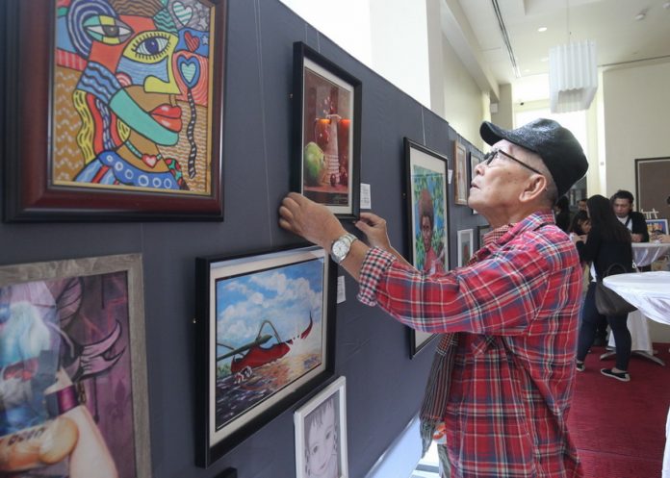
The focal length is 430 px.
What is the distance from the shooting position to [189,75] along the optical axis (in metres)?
0.85

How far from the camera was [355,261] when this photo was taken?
1.07 meters

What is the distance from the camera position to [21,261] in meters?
0.62

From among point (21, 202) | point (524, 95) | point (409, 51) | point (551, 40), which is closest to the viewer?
point (21, 202)

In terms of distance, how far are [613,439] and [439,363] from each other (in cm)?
264

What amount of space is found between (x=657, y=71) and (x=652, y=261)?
17.3 feet

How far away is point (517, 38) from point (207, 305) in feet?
24.3

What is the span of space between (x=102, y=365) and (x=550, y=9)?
270 inches

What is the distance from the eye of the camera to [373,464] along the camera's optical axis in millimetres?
1794

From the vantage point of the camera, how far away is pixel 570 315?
4.02ft

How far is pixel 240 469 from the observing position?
1055 millimetres

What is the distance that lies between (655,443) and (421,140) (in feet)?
8.78

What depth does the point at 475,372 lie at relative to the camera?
124cm

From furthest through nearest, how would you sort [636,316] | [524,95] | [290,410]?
[524,95], [636,316], [290,410]

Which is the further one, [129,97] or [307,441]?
[307,441]

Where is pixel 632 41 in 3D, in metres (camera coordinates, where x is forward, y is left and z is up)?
(7.44, -5.10, 3.38)

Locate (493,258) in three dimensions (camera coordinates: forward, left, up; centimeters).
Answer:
(111, -40, -5)

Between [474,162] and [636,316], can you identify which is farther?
[636,316]

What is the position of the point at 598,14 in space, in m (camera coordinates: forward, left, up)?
(6.16, -3.73, 3.18)

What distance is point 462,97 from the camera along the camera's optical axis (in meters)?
6.49

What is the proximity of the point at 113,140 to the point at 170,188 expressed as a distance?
14 cm

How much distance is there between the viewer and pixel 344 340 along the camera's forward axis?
158 centimetres

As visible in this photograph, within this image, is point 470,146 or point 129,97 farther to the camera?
point 470,146
